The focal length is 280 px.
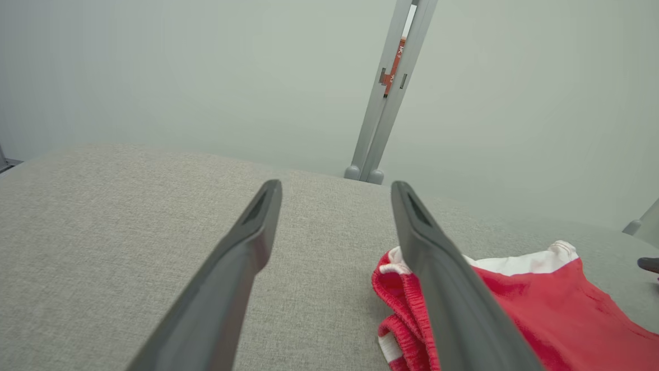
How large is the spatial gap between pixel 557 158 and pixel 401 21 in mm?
590

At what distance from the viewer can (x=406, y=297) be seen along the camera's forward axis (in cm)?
20.3

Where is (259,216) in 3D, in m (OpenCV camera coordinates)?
(-0.022, 0.010, 0.085)

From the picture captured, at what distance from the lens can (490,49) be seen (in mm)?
595

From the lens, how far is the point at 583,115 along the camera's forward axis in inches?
26.91

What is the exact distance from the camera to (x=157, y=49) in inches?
22.99

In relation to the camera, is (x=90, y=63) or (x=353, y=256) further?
(x=90, y=63)

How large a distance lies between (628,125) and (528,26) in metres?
0.437

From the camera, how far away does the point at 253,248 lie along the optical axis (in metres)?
0.078

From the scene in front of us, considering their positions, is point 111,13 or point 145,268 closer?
point 145,268

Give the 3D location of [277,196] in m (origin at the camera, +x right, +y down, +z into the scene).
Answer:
(-0.018, 0.004, 0.098)

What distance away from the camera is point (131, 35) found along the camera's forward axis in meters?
0.567

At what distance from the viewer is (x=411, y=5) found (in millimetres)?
553

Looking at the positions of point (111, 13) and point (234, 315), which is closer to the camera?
point (234, 315)

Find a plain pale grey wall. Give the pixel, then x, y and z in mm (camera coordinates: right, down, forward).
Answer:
(135, 66), at (-448, -275, 602)

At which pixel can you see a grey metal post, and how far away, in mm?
[393,82], 634 mm

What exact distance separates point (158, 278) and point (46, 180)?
8.41 inches

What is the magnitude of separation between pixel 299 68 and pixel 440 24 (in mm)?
321

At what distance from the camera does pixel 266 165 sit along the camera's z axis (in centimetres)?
41.8
